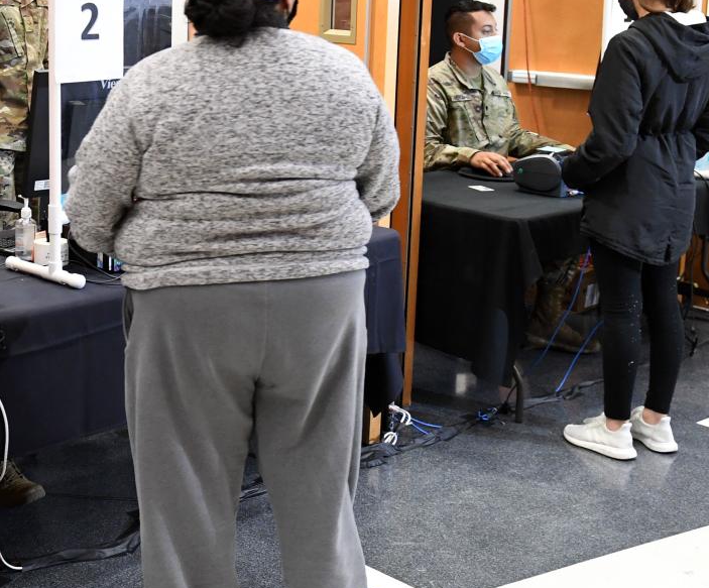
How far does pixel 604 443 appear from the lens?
3512 millimetres

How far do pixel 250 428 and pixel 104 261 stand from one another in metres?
0.79

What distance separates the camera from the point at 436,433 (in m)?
3.62

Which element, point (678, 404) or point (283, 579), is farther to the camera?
point (678, 404)

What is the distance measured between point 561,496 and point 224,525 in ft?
4.35

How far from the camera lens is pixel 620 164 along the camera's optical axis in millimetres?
3237

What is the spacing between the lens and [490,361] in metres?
3.55

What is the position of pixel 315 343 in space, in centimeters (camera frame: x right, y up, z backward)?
(-6, -8, -200)

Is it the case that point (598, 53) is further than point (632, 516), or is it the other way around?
point (598, 53)

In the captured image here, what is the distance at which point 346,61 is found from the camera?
2004 millimetres

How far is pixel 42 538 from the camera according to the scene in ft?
9.39

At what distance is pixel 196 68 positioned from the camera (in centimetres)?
190

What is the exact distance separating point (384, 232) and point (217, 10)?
55.7 inches

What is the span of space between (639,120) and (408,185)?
628 mm

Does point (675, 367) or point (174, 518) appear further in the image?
point (675, 367)

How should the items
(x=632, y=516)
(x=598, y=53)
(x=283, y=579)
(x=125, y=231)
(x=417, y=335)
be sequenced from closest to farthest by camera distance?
(x=125, y=231) → (x=283, y=579) → (x=632, y=516) → (x=417, y=335) → (x=598, y=53)

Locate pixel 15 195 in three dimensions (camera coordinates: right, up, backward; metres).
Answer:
(-1.07, 0.31, -3.99)

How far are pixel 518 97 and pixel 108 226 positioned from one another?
126 inches

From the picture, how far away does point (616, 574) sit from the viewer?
9.21 feet

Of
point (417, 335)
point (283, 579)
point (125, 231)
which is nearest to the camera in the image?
point (125, 231)

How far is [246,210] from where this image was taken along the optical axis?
1922 millimetres

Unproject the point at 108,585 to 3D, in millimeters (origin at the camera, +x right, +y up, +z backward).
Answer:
(-503, -594, -2644)

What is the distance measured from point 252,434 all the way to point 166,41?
40.5 inches
